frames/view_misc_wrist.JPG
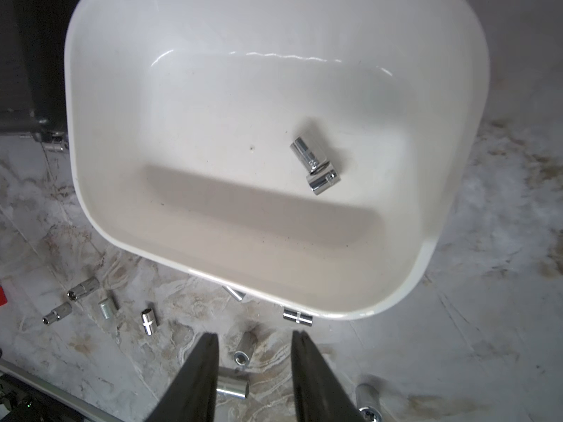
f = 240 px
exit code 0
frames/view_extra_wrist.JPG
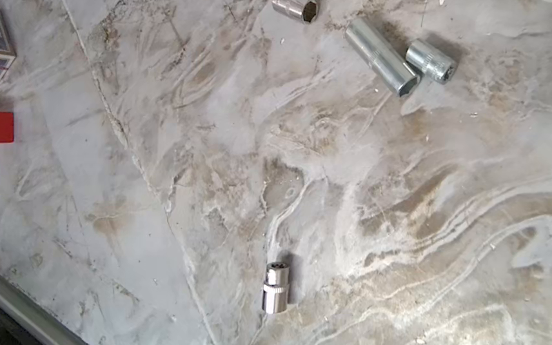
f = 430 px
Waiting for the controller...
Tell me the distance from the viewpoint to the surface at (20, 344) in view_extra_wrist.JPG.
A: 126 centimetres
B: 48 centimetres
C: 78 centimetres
B: 48 centimetres
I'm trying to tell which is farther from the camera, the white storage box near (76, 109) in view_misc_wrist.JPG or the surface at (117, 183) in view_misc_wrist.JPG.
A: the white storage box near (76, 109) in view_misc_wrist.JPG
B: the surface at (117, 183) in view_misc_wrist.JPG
B: the surface at (117, 183) in view_misc_wrist.JPG
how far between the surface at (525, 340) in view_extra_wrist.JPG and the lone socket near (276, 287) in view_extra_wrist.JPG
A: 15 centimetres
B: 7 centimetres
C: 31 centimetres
A: 15 centimetres
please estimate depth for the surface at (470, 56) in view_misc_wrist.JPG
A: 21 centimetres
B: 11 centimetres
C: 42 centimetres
B: 11 centimetres
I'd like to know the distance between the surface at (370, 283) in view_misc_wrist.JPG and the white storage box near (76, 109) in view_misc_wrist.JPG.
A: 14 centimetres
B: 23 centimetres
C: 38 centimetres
B: 23 centimetres
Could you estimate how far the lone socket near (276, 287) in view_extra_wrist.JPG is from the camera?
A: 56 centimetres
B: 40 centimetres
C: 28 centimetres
C: 28 centimetres
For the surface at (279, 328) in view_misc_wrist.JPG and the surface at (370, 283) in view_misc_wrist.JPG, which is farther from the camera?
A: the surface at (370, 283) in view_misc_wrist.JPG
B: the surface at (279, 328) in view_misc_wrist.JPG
B: the surface at (279, 328) in view_misc_wrist.JPG
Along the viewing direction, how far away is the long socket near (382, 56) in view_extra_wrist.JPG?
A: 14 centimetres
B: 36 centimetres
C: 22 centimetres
C: 22 centimetres
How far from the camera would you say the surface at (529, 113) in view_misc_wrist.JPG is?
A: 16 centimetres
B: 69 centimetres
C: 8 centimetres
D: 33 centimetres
A: 16 centimetres
